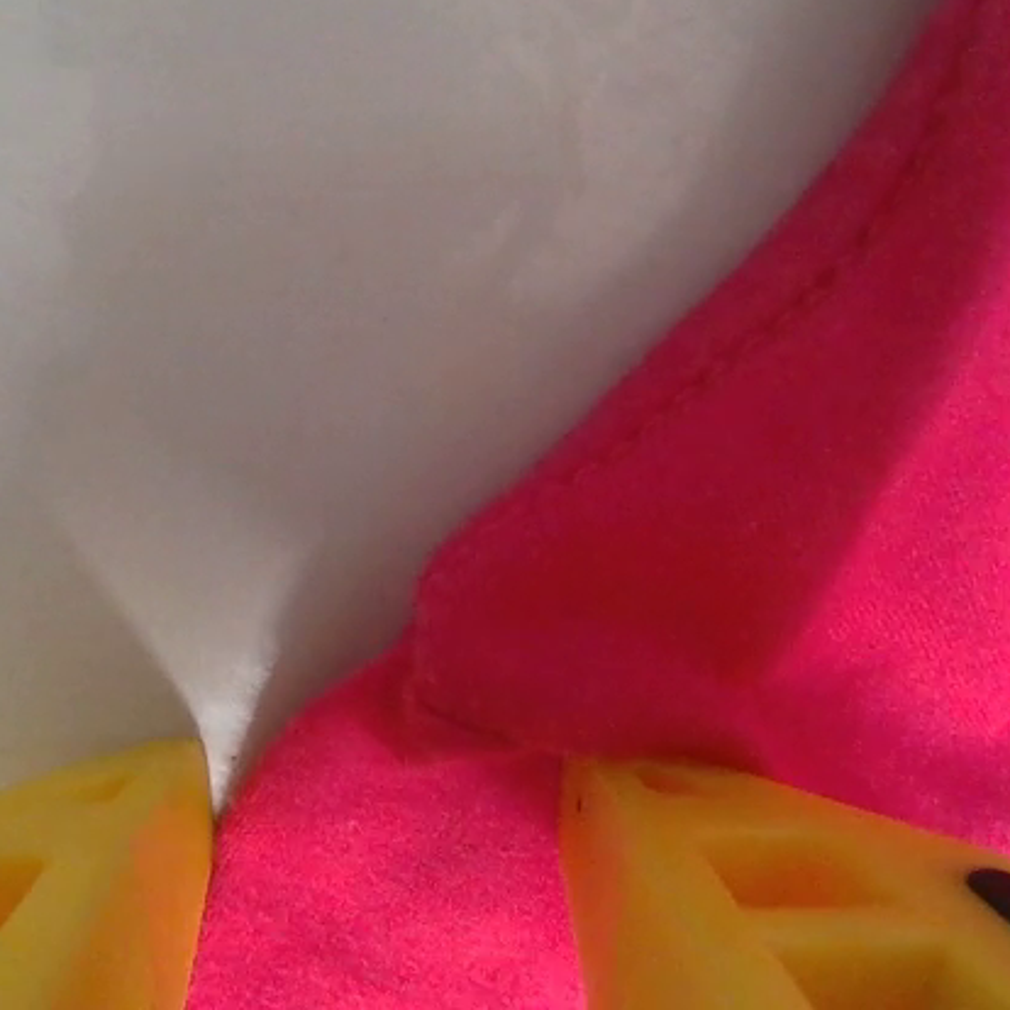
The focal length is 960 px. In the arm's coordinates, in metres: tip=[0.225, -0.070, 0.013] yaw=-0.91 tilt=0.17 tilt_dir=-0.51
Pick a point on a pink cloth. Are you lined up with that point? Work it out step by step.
Pink cloth: at (833, 552)
Where the gripper would land: (380, 780)
Error right in the image ~ 0.039 m
Error up in the image ~ 0.026 m
Image right, in the arm's axes = (cos(yaw), sin(yaw)) = (cos(-0.91), sin(-0.91)) = (0.614, -0.790)
Image up, in the arm's axes = (-sin(yaw), cos(yaw)) = (0.790, 0.614)
Move = error right * image right + error up * image up = 0.039 * (0.614, -0.790) + 0.026 * (0.790, 0.614) = (0.044, -0.015) m
Target = tip + move = (0.225, -0.070) + (0.044, -0.015) = (0.269, -0.085) m
Length of the move = sqrt(0.044**2 + (-0.015)**2) = 0.046 m
Lined up (within 0.02 m)? 0.046 >= 0.02, so no
